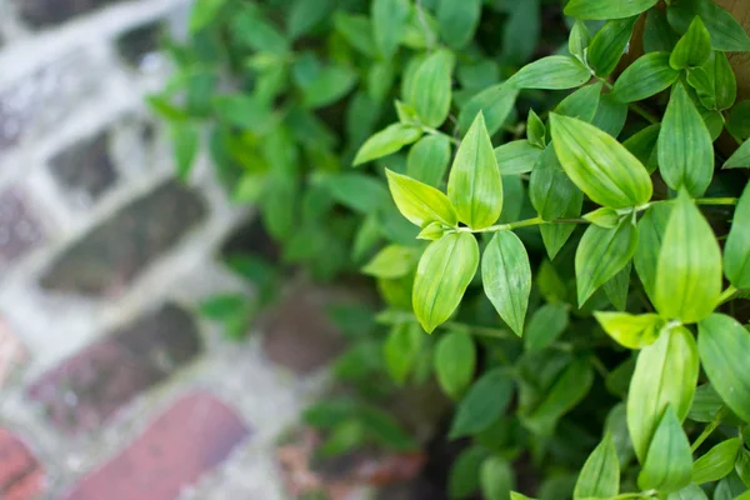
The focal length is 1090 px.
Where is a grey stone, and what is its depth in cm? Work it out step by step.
Location: (126, 243)
Endpoints: (48, 289), (198, 195)
Span in the image = sqrt((198 - 48)^2 + (289 - 195)^2) = 177 px
Physical span ≈ 18.0 cm
Depth = focal length * physical span / span in the image = 1090 * 18.0 / 177 = 110.8 cm
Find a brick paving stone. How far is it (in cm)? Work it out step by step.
Location: (116, 369)
Endpoints: (45, 411), (194, 323)
Span in the image = sqrt((194 - 45)^2 + (411 - 323)^2) = 173 px
Physical span ≈ 17.5 cm
Depth = focal length * physical span / span in the image = 1090 * 17.5 / 173 = 110.3 cm
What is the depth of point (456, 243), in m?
0.665
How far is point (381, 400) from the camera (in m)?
1.182
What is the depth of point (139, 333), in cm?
112.6
